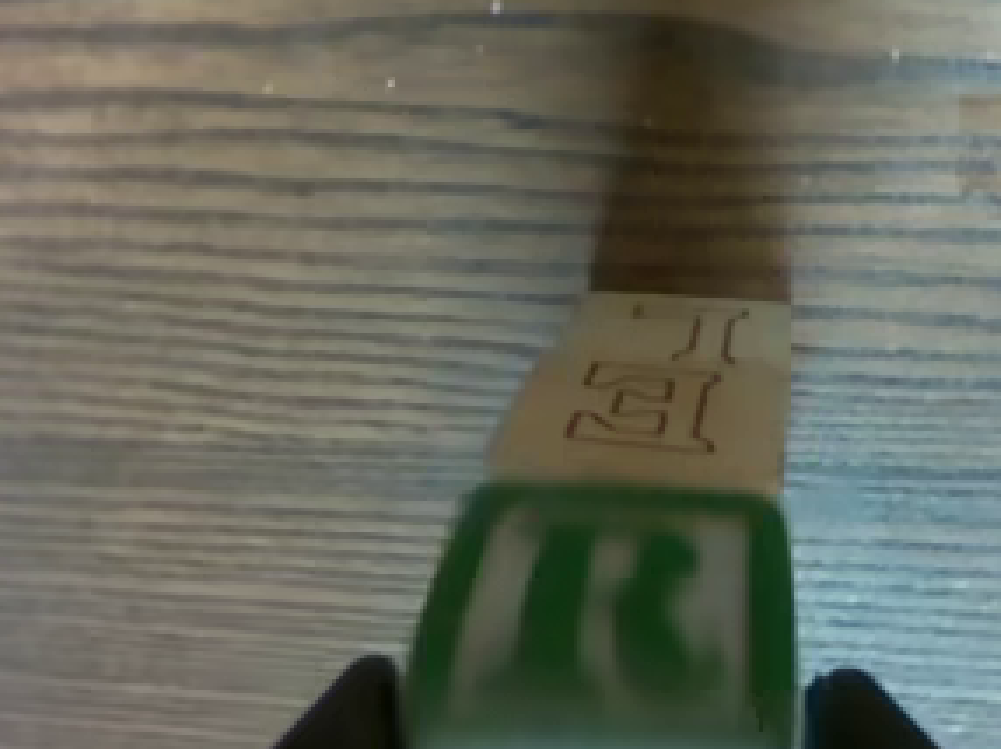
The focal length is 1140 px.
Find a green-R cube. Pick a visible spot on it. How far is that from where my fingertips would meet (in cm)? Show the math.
Where the fingertips would meet: at (639, 724), depth ≈ 9.5 cm
Green-R cube: at (600, 680), depth ≈ 8.3 cm
Forward = object depth - fingertip depth = 8.3 - 9.5 = -1.2 cm
Right of the fingertips ≈ -0.3 cm
Down from the fingertips ≈ -0.7 cm
Straight-line distance = √(forward² + right² + down²) = √((-1.2)² + (-0.3)² + (-0.7)²) = 1.4 cm
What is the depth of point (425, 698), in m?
0.085
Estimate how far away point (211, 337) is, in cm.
18.1
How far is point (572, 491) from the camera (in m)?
0.104
